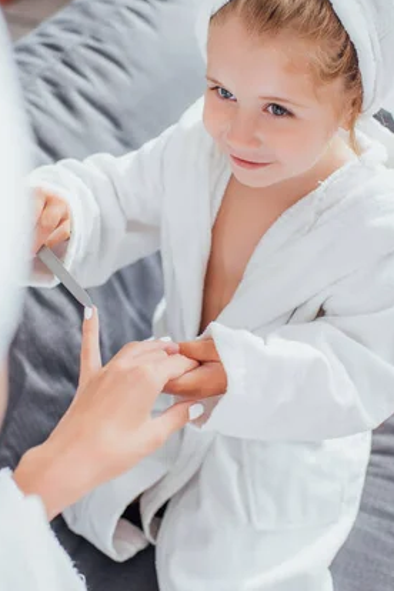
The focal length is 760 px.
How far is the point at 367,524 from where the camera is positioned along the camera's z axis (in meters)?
0.97

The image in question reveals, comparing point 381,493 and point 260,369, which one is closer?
point 260,369

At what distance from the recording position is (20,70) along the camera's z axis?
1.08 meters

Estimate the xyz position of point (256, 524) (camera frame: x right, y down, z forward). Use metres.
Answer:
(0.06, 0.24, 0.83)

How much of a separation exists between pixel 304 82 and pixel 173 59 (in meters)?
0.55

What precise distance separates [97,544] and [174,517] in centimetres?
11

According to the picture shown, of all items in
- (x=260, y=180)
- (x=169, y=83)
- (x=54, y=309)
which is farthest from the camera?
(x=169, y=83)

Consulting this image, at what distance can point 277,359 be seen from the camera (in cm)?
71

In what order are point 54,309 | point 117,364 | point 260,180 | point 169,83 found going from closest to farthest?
point 117,364
point 260,180
point 54,309
point 169,83

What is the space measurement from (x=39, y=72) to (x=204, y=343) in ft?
1.85

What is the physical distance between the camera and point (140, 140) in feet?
3.60

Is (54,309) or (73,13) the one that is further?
(73,13)

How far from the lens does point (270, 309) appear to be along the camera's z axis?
0.80m

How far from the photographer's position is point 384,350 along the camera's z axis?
75cm

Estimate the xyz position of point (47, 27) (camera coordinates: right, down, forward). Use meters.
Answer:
(-0.23, -0.42, 1.17)

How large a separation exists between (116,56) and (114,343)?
0.43 m

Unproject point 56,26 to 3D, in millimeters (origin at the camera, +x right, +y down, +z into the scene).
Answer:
(-221, -423, 1174)

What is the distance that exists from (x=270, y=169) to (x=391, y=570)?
509 millimetres

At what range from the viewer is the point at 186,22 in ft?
3.99

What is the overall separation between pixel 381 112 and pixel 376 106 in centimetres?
47

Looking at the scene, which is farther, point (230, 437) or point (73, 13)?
point (73, 13)

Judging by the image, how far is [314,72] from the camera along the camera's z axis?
0.67 meters

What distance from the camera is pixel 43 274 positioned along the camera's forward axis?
797 mm
